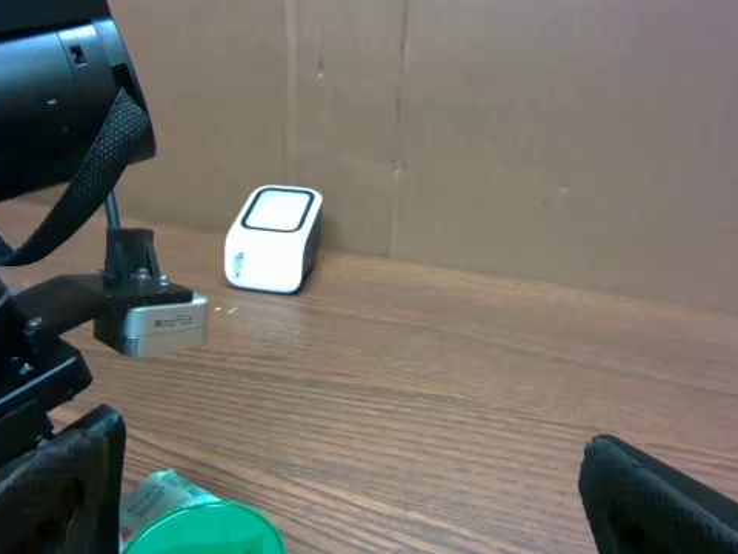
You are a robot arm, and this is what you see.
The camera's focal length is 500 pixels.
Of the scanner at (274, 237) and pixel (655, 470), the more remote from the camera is the scanner at (274, 237).
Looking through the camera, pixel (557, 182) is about 0.573 meters away.
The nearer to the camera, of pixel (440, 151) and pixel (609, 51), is pixel (609, 51).
